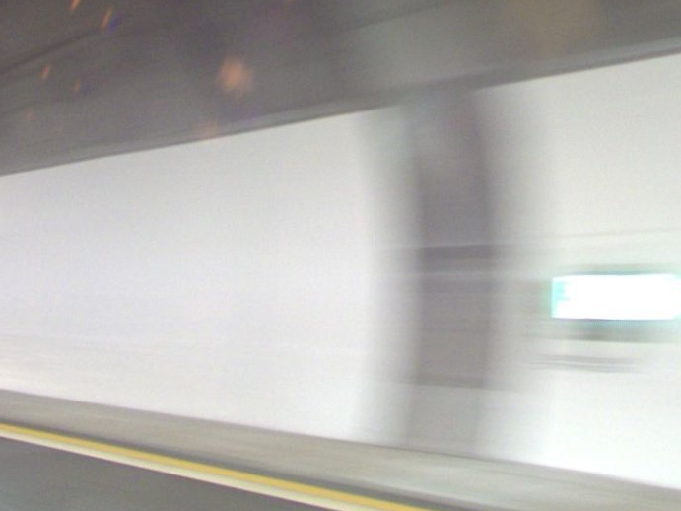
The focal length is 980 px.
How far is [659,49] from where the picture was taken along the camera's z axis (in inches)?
265

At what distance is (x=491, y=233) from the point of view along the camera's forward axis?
824cm

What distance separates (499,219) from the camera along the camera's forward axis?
815 centimetres

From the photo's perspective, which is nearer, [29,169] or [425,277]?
[425,277]

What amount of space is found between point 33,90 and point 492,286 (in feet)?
24.5

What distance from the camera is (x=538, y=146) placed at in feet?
25.5

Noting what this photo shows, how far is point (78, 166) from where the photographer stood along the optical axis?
13243mm

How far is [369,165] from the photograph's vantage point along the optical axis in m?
9.26

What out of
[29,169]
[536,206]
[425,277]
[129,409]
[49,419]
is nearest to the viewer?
[536,206]

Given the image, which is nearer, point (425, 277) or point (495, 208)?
point (495, 208)

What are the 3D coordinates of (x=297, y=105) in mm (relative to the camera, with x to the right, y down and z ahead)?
(-384, -1421, 9780)

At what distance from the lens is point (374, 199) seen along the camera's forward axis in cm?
927

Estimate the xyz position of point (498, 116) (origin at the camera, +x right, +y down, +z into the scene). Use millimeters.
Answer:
(1309, -1111, 7991)

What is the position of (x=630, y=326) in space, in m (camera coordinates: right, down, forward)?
(2.18, 0.52, 7.14)

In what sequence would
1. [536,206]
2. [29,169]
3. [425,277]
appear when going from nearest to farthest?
[536,206] → [425,277] → [29,169]

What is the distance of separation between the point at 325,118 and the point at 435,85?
1.51 m

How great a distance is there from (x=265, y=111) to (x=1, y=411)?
4.50 meters

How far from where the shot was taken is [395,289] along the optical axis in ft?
29.9

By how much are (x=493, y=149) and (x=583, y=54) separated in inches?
45.6

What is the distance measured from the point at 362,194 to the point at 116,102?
13.0ft

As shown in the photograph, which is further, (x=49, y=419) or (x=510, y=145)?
(x=49, y=419)

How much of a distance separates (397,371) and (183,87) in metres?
4.03

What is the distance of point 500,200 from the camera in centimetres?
816
